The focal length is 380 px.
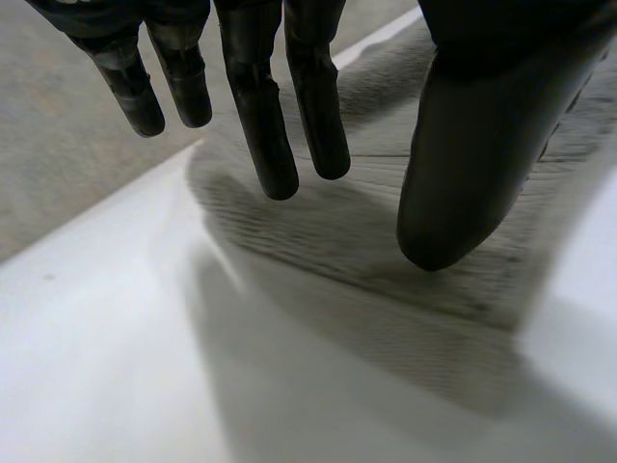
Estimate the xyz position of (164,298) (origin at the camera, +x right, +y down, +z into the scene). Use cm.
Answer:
(-7.5, 3.3, 19.5)

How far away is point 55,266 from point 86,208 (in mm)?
319

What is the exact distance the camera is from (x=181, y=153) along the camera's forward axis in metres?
0.604

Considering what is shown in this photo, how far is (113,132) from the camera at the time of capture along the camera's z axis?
574 millimetres

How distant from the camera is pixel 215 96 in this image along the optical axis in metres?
0.622

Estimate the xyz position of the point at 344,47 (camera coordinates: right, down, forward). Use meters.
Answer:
(0.065, -0.344, 0.692)

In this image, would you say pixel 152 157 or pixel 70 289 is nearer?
pixel 70 289

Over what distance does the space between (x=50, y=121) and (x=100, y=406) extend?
1.749ft

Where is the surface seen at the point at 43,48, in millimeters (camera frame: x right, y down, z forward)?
(-362, -253, 511)

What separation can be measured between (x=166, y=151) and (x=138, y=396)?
1.747ft

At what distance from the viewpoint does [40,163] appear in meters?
0.546

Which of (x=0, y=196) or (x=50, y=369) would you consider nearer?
(x=50, y=369)

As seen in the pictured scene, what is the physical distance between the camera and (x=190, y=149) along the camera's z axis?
1.994 ft

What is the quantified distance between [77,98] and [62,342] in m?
0.474

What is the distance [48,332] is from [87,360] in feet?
0.179

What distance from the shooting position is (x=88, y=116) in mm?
554

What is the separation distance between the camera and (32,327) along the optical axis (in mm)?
226

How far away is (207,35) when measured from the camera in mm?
591

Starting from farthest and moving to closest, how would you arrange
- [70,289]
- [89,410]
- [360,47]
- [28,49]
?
1. [360,47]
2. [28,49]
3. [70,289]
4. [89,410]

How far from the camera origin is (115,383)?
15.8 centimetres

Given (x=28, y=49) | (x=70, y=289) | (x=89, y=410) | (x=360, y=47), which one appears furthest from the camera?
(x=360, y=47)

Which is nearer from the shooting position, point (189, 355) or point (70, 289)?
point (189, 355)
